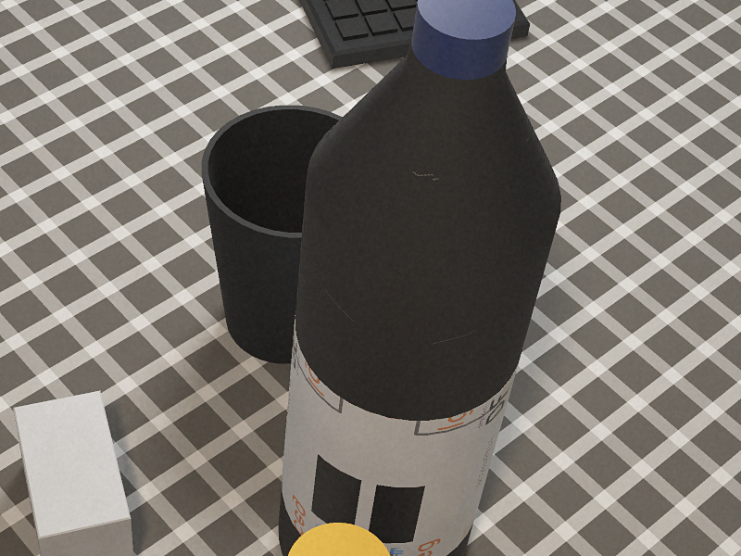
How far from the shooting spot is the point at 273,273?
66.2 centimetres

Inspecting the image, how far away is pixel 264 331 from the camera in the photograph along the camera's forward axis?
2.317ft

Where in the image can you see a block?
(73, 478)

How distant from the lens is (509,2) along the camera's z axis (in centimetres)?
43.9

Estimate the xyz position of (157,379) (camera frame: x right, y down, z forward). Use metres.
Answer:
(-0.106, 0.050, 0.717)

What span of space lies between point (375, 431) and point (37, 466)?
17.2cm

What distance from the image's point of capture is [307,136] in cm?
70.1

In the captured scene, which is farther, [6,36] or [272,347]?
[6,36]

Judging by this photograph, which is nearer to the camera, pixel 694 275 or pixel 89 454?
pixel 89 454

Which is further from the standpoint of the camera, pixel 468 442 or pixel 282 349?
pixel 282 349

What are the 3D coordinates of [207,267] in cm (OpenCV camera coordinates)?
(-8.7, -0.6, 76.6)

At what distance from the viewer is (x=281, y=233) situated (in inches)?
25.14

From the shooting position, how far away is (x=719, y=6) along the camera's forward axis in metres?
0.95

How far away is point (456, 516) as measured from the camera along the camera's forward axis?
1.957ft

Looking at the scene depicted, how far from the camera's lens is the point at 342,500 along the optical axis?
57.8 cm

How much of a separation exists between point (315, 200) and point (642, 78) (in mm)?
464

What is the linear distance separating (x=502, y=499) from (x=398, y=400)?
7.51 inches

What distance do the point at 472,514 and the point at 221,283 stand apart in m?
0.18
